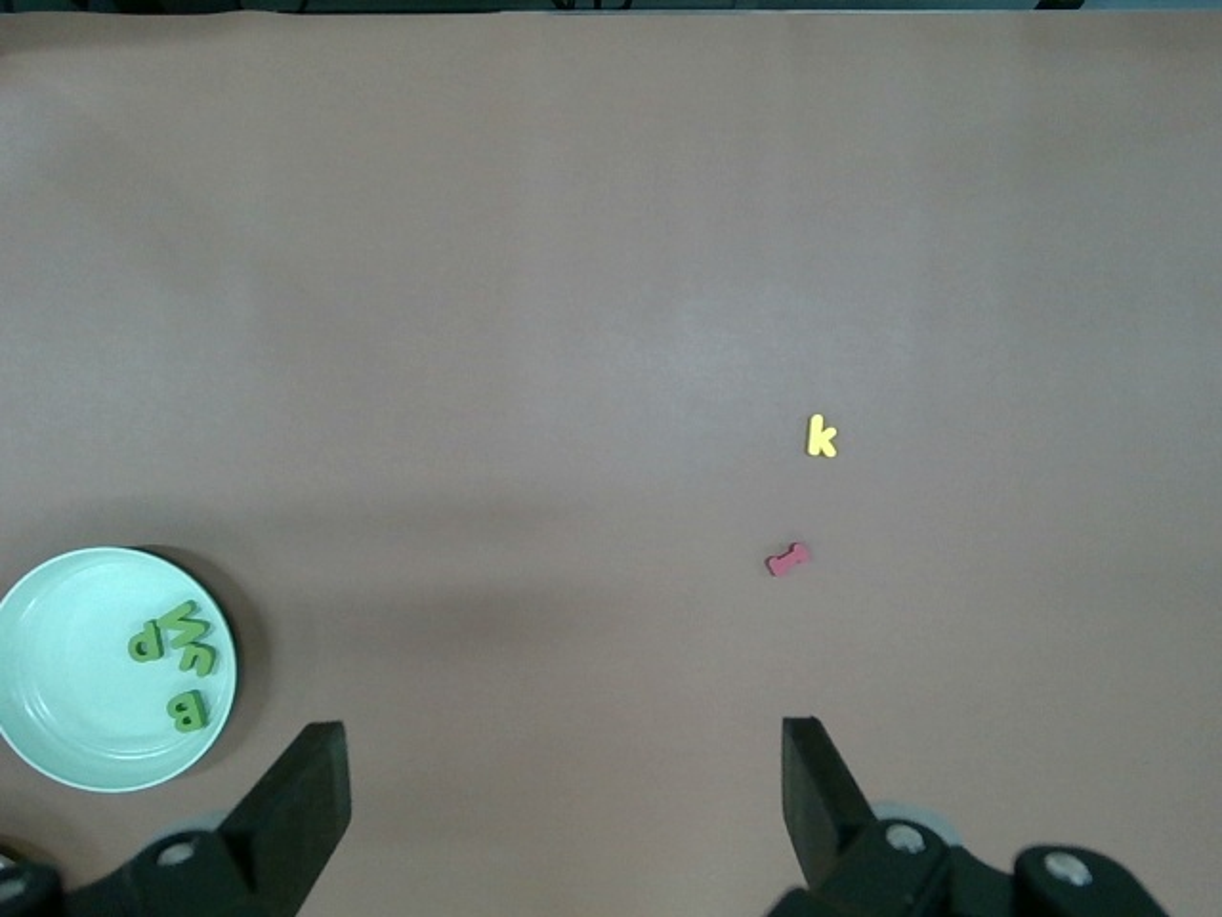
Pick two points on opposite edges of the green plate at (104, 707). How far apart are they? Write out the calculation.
True size ≈ 19.7 cm
Opposite edges: (118, 549), (118, 791)
Apparent size = 791 − 549 = 242 px
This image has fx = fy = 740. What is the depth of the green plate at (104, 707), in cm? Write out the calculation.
Distance = focal length × true size ÷ apparent size = 740 × 19.7 ÷ 242 = 60.2 cm
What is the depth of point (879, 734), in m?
0.623
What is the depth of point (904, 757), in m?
0.625
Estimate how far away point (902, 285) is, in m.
0.603
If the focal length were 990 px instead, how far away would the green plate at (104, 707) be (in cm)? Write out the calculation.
Distance = focal length × true size ÷ apparent size = 990 × 19.7 ÷ 242 = 80.6 cm
